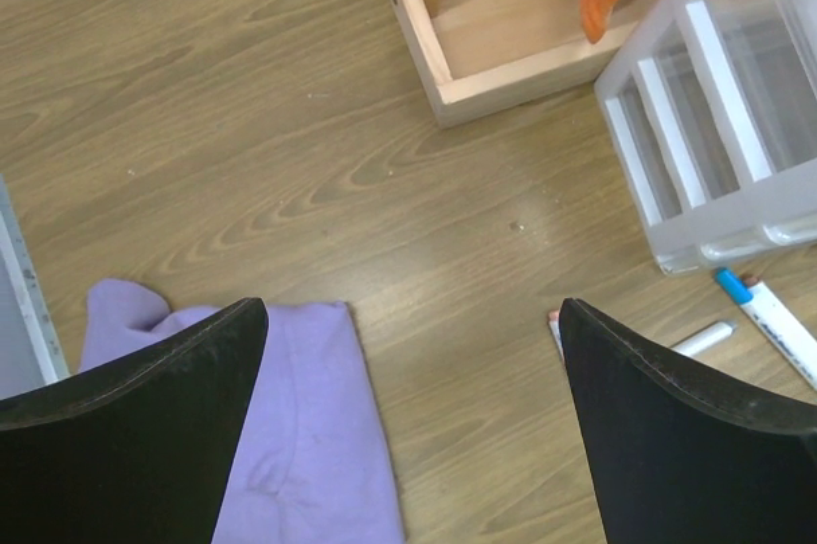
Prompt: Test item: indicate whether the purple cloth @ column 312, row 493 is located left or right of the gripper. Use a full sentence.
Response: Compared with the jaws, the purple cloth is off to the left.

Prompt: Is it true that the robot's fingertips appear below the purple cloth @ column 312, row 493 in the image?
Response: No.

